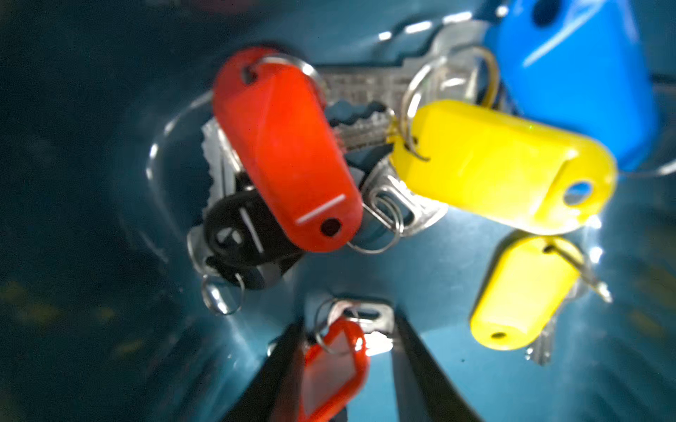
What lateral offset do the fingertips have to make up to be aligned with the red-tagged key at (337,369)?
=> left: 2mm
